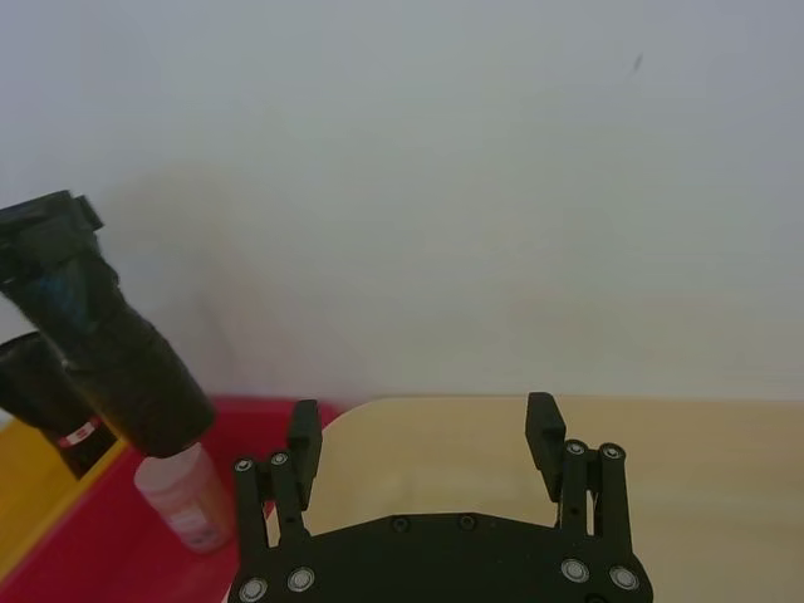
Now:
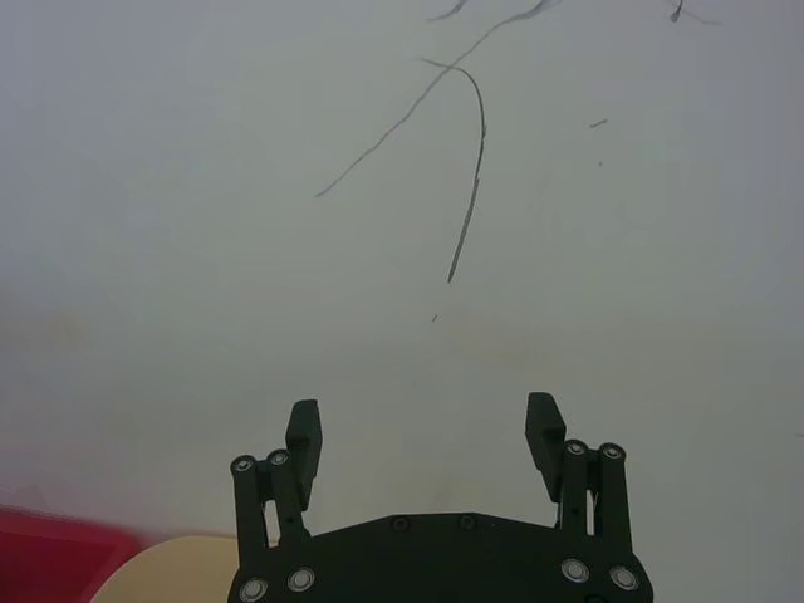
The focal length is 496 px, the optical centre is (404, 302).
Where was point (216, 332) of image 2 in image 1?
[380, 170]
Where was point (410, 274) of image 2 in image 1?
[597, 19]
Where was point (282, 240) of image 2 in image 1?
[433, 29]
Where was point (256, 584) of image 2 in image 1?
on the gripper
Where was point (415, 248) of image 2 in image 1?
out of view
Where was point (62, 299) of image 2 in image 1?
[230, 178]
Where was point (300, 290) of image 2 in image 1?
[464, 88]
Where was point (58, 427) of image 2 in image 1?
[253, 318]
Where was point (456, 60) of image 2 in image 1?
out of view
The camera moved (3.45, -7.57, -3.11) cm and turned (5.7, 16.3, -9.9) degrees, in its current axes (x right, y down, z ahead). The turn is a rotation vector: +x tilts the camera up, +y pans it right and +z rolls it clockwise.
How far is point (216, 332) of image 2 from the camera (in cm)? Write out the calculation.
Match in image 1: (380, 170)
Lens distortion: small
Corrected for the turn = (380, 170) rotated by (-5.7, -16.3, 9.9) degrees = (256, 202)
Disparity in y = 202 − 332 = -130 px
Pixels from centre = 202 − 302 = -100 px
Depth = (focal length × move down − pixels from centre × move ahead) ÷ disparity = (496 × (-7.57) − (-100) × (-3.11)) ÷ (-130) = (-3754.72 − 311) ÷ (-130) = -4065.72 ÷ (-130) = 31.3 cm
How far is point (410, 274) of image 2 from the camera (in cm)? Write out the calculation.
Match in image 1: (597, 19)
Lens distortion: small
Corrected for the turn = (597, 19) rotated by (-5.7, -16.3, 9.9) degrees = (478, 120)
Disparity in y = 120 − 274 = -154 px
Pixels from centre = 120 − 302 = -182 px
Depth = (focal length × move down − pixels from centre × move ahead) ÷ disparity = (496 × (-7.57) − (-182) × (-3.11)) ÷ (-154) = (-3754.72 − 566.02) ÷ (-154) = -4320.74 ÷ (-154) = 28.1 cm
